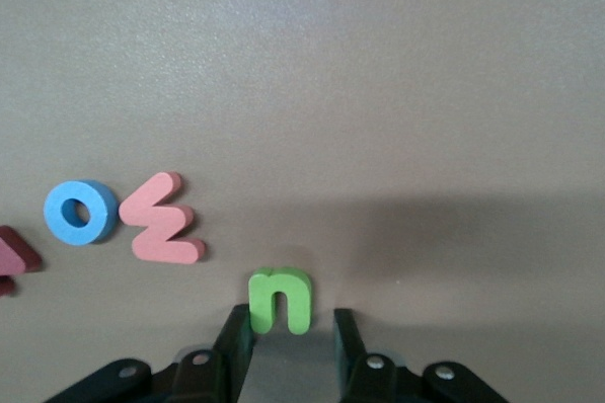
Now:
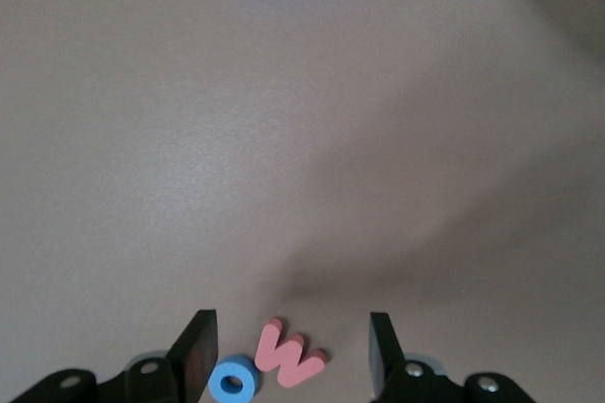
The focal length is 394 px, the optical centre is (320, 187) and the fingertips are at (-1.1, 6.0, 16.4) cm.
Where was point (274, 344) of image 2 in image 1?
[156, 200]
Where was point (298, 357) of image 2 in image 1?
[172, 233]
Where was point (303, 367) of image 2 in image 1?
[171, 246]
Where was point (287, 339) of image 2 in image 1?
[174, 205]
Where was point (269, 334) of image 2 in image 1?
[157, 185]
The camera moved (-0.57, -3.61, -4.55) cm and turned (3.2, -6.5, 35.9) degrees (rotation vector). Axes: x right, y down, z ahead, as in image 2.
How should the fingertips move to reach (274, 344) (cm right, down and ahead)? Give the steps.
Same point in image 1: (156, 200)
Lens distortion: small
With the camera's turn undone = (156, 200) rotated by (-3.2, 6.5, -35.9) degrees = (246, 298)
Disparity in y = 298 − 344 = -46 px
Pixels from centre = 298 − 187 = 111 px
Depth = (focal length × move down − pixels from centre × move ahead) / disparity = (394 × (-3.61) − 111 × (-4.55)) / (-46) = (-1422.34 − (-505.05)) / (-46) = -917.29 / (-46) = 19.9 cm
Right of the camera = (x − centre x) × depth / focal length = (274 − 320) × 19.9 / 394 = -2.3 cm
Down from the camera = (y − centre y) × depth / focal length = (344 − 187) × 19.9 / 394 = 7.9 cm
From the fingertips = (right, down, depth) − fingertips = (-2.3, 7.9, 19.9) − (-1.1, 6.0, 16.4) = (-1.2, 1.9, 3.5) cm
Would the fingertips close on that exact spot? no
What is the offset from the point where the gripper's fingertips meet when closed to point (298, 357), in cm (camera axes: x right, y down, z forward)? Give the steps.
Same point in image 1: (172, 233)
Lens distortion: small
With the camera's turn undone = (172, 233) rotated by (-3.2, 6.5, -35.9) degrees = (277, 316)
Disparity in y = 316 − 357 = -41 px
Pixels from centre = 316 − 187 = 129 px
Depth = (focal length × move down − pixels from centre × move ahead) / disparity = (394 × (-3.61) − 129 × (-4.55)) / (-41) = (-1422.34 − (-586.95)) / (-41) = -835.39 / (-41) = 20.4 cm
Right of the camera = (x − centre x) × depth / focal length = (298 − 320) × 20.4 / 394 = -1.1 cm
Down from the camera = (y − centre y) × depth / focal length = (357 − 187) × 20.4 / 394 = 8.8 cm
From the fingertips = (right, down, depth) − fingertips = (-1.1, 8.8, 20.4) − (-1.1, 6.0, 16.4) = (0.0, 2.8, 4.0) cm
Would the fingertips close on that exact spot? no
